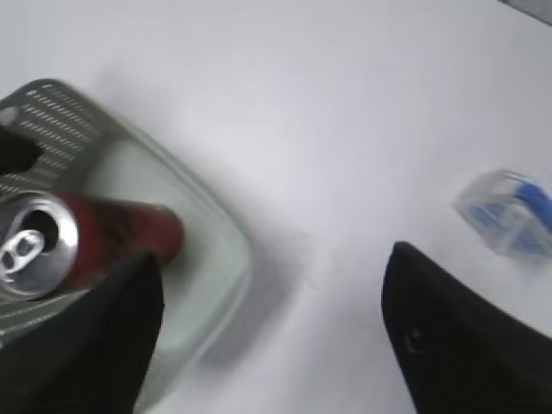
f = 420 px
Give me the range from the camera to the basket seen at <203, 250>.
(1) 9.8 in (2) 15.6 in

(2)

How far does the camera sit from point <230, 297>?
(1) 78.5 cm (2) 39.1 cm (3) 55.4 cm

(2)

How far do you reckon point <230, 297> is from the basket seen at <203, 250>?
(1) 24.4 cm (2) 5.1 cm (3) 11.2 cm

(2)

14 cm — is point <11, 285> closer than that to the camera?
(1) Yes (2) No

(2)

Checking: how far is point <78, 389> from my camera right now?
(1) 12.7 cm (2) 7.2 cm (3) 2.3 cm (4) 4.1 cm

(2)

